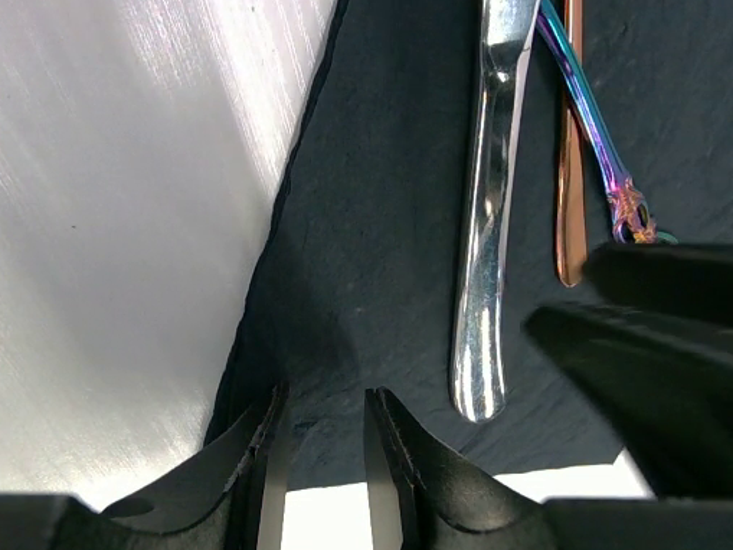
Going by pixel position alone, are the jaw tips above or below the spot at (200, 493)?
Above
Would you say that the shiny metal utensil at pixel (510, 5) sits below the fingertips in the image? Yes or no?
No
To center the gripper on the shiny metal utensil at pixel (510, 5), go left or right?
Right
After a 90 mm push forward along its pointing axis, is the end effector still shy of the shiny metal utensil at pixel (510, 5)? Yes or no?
No
